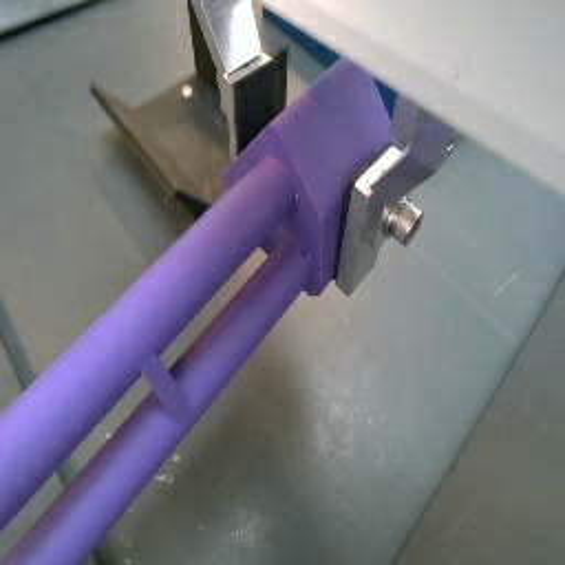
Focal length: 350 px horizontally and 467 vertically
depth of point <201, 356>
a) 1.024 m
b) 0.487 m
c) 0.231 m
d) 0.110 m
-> d
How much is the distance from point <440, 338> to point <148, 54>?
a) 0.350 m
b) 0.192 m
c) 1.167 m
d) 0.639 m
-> a
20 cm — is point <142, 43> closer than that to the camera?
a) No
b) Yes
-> a
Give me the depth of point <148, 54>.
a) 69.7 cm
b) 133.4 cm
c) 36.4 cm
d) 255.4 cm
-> c
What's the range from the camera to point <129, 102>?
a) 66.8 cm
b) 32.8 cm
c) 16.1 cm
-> b
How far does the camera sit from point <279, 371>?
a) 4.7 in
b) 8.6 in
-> b
